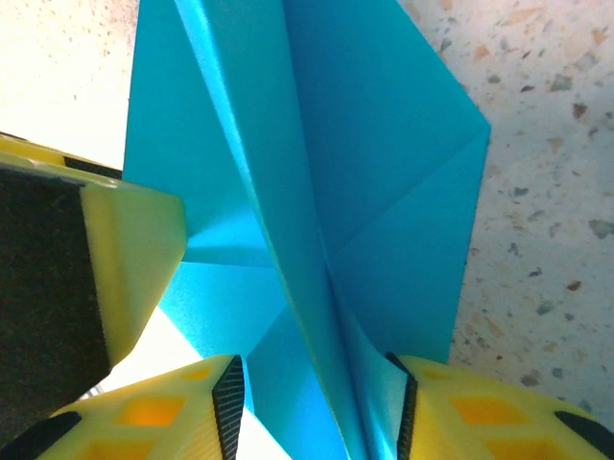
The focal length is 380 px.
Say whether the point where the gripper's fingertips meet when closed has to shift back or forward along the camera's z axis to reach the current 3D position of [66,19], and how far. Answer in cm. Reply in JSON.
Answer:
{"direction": "forward", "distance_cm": 10.1}

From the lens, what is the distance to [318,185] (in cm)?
9.8

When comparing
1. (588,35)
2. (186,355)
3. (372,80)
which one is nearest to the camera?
(588,35)

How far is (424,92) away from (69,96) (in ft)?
0.697

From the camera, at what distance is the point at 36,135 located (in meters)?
0.261

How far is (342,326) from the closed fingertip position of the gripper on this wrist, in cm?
1.7

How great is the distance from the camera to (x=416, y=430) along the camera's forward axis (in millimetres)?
67

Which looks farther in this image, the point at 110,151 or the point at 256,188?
the point at 110,151

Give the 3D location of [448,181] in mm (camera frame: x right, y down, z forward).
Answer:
(30, -11, 80)

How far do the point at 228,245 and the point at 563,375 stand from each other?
80mm

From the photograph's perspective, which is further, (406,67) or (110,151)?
(110,151)

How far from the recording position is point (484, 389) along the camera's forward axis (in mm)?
69

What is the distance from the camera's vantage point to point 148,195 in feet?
0.250

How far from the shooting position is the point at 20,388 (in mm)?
60

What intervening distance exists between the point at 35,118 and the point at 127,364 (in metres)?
0.180

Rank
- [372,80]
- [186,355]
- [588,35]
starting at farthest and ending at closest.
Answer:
[186,355] > [372,80] > [588,35]

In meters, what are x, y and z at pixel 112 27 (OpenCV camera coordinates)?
(-0.087, -0.091, 0.164)

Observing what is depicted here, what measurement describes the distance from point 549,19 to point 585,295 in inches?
1.98

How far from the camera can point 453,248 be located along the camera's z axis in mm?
83

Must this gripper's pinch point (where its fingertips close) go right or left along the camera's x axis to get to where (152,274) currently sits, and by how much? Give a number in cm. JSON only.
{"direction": "left", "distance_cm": 3.4}

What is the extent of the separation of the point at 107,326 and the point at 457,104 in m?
0.080

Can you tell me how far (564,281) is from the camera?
7.1 cm

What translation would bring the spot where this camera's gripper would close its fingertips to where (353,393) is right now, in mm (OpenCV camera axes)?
(12, 11, 15)

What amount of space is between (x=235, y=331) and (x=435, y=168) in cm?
6.8

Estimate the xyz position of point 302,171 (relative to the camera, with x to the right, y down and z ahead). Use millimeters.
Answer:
(-1, -16, 94)

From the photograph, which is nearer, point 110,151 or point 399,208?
point 399,208

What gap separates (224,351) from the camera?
0.353 ft
